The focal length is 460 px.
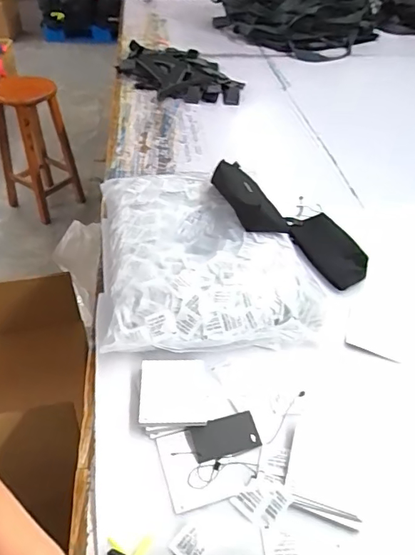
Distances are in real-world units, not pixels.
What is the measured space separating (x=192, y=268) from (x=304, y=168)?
104.7 cm

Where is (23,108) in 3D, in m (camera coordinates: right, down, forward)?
(-0.787, -0.724, 1.933)

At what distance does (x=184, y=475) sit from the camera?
22.93 inches

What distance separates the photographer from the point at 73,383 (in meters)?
1.259

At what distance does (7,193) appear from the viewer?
2.337m

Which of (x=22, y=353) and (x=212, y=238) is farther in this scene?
(x=22, y=353)

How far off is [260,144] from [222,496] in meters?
1.322

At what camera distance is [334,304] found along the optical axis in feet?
2.598

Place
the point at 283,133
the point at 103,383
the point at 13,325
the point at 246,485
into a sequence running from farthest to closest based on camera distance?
the point at 283,133 → the point at 13,325 → the point at 103,383 → the point at 246,485

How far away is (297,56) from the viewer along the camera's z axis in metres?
2.152

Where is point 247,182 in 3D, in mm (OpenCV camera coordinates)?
(77, -182, 874)

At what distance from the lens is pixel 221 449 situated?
610mm

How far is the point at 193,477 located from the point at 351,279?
47.3 centimetres

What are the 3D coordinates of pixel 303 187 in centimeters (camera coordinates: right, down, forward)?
(34.7, -32.5, 165.5)

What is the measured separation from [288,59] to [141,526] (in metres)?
2.065

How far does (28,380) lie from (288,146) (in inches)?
45.81

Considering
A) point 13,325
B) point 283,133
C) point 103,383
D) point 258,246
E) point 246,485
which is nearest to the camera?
point 246,485

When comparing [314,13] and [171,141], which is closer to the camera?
[171,141]

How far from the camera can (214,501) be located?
56.2 centimetres

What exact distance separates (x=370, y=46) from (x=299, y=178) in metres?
1.265

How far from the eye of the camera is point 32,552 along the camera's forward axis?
0.934 feet

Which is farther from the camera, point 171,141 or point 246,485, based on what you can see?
point 171,141

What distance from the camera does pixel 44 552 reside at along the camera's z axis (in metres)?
0.290
